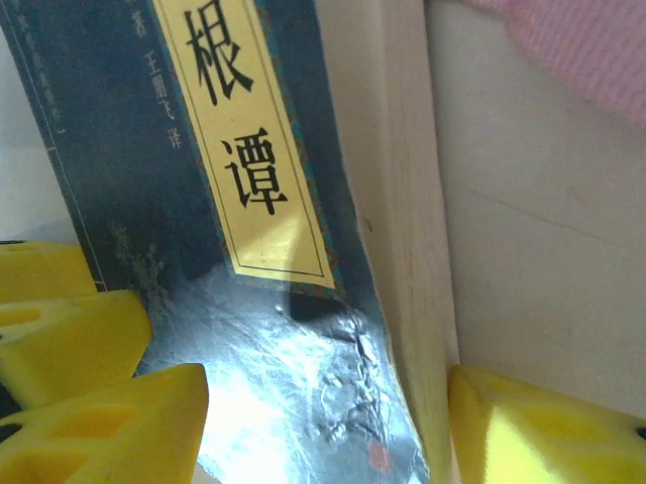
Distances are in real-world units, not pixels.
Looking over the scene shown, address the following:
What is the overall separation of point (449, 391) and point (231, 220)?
0.063 metres

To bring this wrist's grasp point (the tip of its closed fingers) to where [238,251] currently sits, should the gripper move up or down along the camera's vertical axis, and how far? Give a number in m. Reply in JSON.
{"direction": "up", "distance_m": 0.031}

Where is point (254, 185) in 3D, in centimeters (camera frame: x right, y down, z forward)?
(-1.4, -1.2, 8.2)

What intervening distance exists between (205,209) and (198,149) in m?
0.014

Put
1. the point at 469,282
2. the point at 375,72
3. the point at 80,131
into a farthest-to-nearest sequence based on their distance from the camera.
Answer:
the point at 80,131, the point at 469,282, the point at 375,72

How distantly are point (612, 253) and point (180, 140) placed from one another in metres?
0.091

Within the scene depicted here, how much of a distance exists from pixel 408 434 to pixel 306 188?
5.6cm

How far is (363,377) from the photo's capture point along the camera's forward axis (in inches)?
3.33

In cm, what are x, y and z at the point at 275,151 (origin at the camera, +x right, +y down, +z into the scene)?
(-0.9, -1.7, 7.6)

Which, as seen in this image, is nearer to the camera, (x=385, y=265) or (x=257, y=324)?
(x=385, y=265)

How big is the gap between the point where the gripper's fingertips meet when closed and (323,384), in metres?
0.002

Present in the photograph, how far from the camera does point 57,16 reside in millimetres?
104

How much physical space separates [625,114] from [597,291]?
0.107 ft

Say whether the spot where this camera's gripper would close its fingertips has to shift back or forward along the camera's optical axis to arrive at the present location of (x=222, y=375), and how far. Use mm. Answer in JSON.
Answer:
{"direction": "forward", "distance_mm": 22}

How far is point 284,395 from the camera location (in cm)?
10.3

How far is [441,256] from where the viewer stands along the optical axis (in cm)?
8.4

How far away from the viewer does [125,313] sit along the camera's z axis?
0.102 metres

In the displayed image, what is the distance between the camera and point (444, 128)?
0.079 meters

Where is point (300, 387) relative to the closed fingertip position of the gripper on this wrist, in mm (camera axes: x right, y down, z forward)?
(-6, 2, 4)

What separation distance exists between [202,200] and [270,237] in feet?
0.069

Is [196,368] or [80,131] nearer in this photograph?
[196,368]

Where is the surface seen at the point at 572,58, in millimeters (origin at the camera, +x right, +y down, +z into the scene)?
(42, -31, 66)

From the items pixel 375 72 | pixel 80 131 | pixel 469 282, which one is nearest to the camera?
pixel 375 72

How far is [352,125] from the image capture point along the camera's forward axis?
2.71 inches

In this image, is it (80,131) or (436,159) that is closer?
(436,159)

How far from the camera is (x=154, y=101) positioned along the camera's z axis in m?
0.091

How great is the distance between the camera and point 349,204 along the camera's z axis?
72 millimetres
